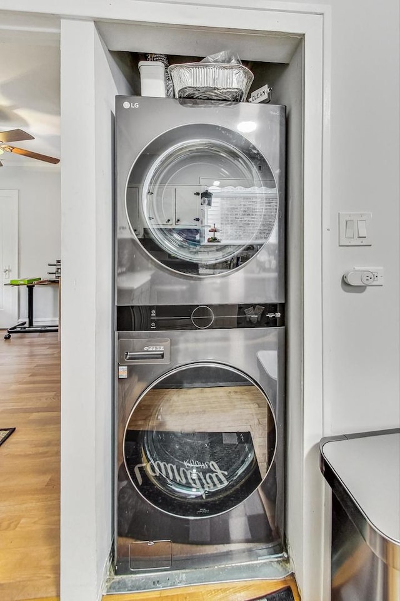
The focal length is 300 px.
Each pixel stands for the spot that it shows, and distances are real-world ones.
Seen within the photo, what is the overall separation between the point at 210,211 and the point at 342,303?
561 mm

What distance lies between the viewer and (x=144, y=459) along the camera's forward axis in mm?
1102

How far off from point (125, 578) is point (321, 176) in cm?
155

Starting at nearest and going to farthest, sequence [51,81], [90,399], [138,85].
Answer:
[90,399] < [138,85] < [51,81]

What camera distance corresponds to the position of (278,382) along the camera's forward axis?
44.9 inches

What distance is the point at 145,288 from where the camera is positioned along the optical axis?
3.53 feet

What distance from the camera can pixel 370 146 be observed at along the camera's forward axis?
1037 millimetres

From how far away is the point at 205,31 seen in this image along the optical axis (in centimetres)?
96

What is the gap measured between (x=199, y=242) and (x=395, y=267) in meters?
0.69

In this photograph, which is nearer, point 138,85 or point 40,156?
point 138,85

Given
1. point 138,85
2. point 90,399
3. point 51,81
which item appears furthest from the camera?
point 51,81

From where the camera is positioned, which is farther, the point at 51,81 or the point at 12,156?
the point at 12,156

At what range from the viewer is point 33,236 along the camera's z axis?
518 centimetres

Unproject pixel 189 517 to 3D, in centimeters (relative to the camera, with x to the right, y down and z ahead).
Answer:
(-4, 79, 111)

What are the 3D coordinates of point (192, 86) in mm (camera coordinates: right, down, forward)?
(-25, -729, 1040)

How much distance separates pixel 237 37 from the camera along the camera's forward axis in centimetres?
99

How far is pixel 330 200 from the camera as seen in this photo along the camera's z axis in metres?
1.02

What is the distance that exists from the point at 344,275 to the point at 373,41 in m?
0.78

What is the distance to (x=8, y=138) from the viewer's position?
3.10 metres

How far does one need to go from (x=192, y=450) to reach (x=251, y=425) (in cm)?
24

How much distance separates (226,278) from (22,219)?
5232mm

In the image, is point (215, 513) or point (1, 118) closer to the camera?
point (215, 513)

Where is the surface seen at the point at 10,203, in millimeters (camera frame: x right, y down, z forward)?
(-3165, -1627, 5098)
